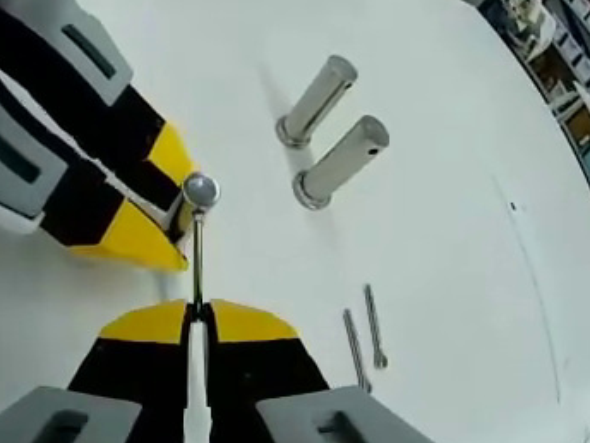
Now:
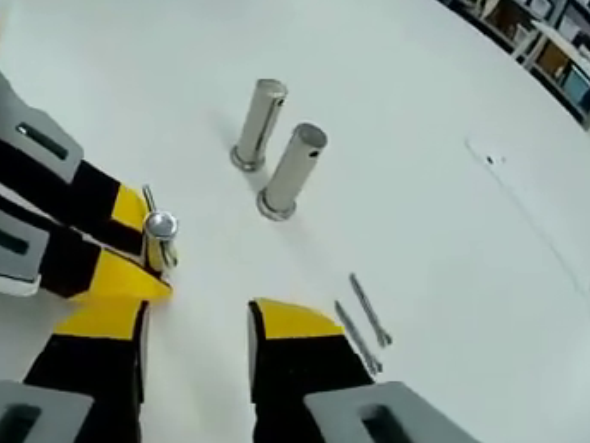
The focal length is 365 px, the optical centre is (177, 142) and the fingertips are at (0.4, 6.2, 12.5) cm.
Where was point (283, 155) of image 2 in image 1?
[337, 143]
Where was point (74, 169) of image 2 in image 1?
[118, 92]
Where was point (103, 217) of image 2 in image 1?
[138, 156]
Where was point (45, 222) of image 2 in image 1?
[67, 150]
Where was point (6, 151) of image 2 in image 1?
[43, 53]
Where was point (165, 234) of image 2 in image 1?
[204, 202]
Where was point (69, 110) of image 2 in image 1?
[121, 34]
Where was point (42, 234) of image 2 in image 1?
[59, 163]
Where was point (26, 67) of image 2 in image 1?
out of view
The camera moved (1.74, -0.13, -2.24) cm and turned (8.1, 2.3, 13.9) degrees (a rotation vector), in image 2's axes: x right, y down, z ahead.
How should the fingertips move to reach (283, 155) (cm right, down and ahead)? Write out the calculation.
Same point in image 1: (337, 143)
Lens distortion: too large to triangulate
Depth ≈ 20.2 cm
Right of the camera ≈ 6.0 cm
Down from the camera ≈ 0.8 cm
Offset = (right, down, depth) − fingertips = (6.0, 0.8, 20.2) − (0.4, 6.2, 12.5) = (5.6, -5.4, 7.7) cm
Between the fingers? no
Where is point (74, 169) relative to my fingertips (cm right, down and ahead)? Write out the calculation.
Same point in image 1: (118, 92)
Lens distortion: too large to triangulate
Depth ≈ 15.8 cm
Right of the camera = (x − centre x) × depth / focal length = (74 − 177) × 15.8 / 365 = -4.5 cm
Down from the camera = (y − centre y) × depth / focal length = (169 − 142) × 15.8 / 365 = 1.2 cm
Offset = (right, down, depth) − fingertips = (-4.5, 1.2, 15.8) − (0.4, 6.2, 12.5) = (-4.9, -5.0, 3.3) cm
Between the fingers? no
